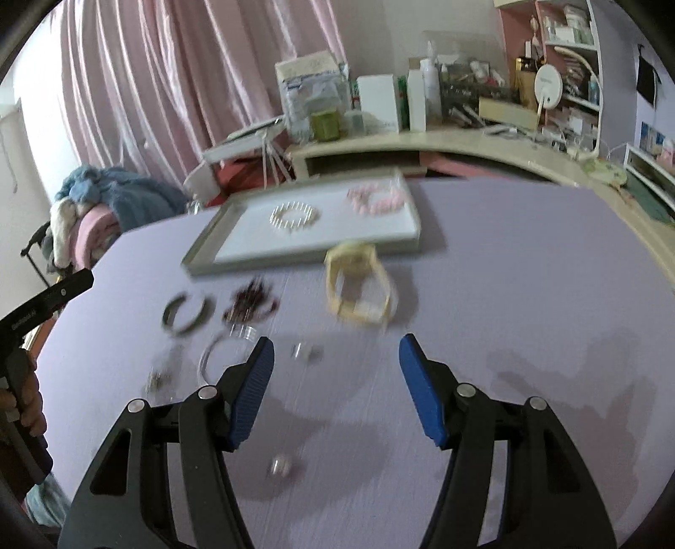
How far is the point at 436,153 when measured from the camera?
0.633 m

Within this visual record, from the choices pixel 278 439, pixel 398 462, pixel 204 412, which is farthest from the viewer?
pixel 278 439

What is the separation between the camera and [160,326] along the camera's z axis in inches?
10.34

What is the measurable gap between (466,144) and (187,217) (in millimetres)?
708

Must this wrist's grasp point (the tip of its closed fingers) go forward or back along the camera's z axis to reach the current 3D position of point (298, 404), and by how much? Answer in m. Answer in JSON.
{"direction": "forward", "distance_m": 0.046}

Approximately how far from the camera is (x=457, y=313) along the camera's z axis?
206 mm

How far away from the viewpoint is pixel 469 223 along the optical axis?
292 mm

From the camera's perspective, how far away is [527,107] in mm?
623

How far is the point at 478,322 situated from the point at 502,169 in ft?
1.863

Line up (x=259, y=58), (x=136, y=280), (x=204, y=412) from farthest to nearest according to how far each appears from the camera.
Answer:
1. (x=259, y=58)
2. (x=136, y=280)
3. (x=204, y=412)

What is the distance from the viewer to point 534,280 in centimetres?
20.9

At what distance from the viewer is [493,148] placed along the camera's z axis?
0.531 m

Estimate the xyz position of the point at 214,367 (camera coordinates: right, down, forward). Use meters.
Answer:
(-0.114, 0.085, 0.211)

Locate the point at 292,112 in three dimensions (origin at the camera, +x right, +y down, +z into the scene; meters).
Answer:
(-0.128, -0.465, 0.636)

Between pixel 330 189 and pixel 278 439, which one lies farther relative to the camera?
pixel 330 189

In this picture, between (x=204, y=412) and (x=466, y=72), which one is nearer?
(x=204, y=412)

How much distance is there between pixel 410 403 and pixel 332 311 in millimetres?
110

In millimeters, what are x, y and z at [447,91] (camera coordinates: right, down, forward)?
(396, -658, 702)

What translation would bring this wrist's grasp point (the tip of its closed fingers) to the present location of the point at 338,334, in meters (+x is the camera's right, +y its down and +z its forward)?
(0.000, 0.014, 0.087)

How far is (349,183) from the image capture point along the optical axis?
0.402 metres

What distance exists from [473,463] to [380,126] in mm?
812

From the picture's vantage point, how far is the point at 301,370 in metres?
0.197

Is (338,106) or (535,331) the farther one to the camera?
(338,106)

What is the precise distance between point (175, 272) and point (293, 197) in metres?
0.229

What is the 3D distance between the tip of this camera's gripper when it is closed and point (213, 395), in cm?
7.2

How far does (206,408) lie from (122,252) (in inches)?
24.80

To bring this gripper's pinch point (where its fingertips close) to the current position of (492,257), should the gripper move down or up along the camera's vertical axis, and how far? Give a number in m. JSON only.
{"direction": "up", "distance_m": 0.055}
